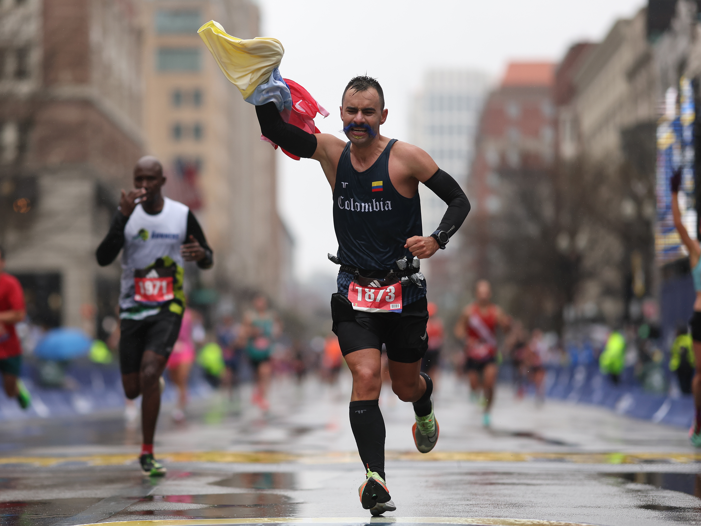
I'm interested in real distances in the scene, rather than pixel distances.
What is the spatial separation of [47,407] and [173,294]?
1075 cm

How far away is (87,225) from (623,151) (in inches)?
822

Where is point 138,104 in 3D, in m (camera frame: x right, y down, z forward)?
(-11.00, -8.25, 60.60)

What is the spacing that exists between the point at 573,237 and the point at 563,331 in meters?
5.96

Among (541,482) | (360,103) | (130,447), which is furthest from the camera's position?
(130,447)

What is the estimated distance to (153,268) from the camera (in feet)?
26.9

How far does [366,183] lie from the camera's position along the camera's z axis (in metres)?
5.95

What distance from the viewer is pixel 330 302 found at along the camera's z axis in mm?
5696

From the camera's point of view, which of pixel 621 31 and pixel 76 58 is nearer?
pixel 76 58

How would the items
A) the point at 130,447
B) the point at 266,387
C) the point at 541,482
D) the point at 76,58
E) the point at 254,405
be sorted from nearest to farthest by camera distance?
1. the point at 541,482
2. the point at 130,447
3. the point at 266,387
4. the point at 254,405
5. the point at 76,58

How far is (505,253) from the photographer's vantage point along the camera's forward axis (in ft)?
185

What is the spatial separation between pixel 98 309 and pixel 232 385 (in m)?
19.9

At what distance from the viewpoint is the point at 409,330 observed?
6003mm

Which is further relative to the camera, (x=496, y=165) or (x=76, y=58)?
(x=496, y=165)

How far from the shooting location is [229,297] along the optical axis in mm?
72148

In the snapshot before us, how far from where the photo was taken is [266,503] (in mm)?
6087

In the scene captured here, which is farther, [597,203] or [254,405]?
[597,203]

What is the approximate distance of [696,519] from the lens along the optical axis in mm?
5386

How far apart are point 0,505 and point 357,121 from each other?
2777mm

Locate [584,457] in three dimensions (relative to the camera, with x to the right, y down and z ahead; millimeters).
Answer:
(1779, 1480, 8854)

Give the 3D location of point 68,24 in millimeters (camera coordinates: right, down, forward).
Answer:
(-8823, -7437, 36434)

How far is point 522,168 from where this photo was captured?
56537 millimetres

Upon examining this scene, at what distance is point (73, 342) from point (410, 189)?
15.8 metres
